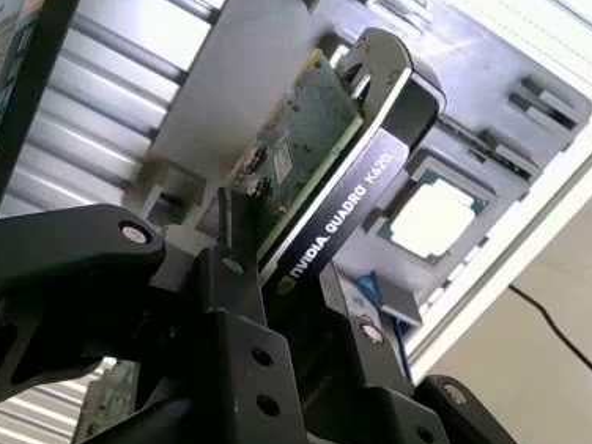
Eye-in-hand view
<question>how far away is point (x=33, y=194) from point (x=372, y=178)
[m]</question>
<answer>0.322</answer>
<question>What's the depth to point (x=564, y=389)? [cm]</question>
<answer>169.5</answer>
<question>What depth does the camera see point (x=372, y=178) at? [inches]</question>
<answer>5.0</answer>
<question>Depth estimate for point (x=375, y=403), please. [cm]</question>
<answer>9.6</answer>
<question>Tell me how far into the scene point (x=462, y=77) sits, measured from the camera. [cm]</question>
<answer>37.0</answer>
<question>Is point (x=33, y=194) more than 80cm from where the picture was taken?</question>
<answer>no</answer>
